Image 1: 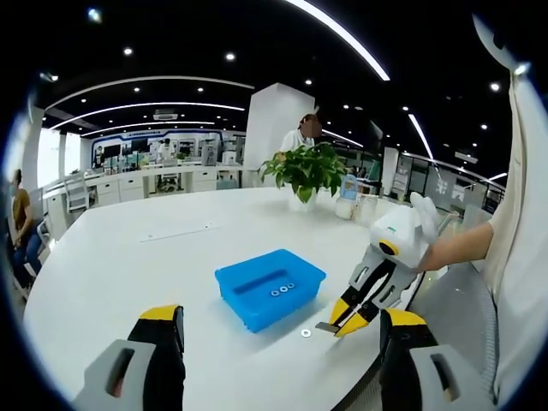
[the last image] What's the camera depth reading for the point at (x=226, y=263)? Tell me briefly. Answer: 15.9in, roughly.
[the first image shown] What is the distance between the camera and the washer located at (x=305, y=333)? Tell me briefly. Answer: The depth is 9.6in.
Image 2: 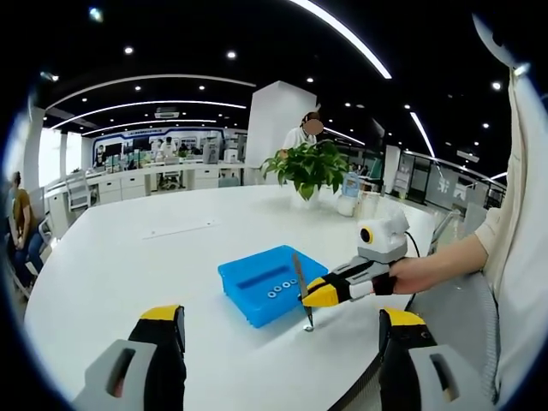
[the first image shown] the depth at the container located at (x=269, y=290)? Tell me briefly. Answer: Roughly 13.0in.
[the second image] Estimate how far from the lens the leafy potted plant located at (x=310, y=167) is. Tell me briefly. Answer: Looks like 27.0in.
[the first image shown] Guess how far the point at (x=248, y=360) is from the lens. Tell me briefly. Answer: It's 7.4in away.
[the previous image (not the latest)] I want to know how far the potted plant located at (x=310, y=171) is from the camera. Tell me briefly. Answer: The potted plant located at (x=310, y=171) sits about 28.3in away.
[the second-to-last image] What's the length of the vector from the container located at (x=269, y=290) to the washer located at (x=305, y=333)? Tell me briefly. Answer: My estimate is 4.5in.
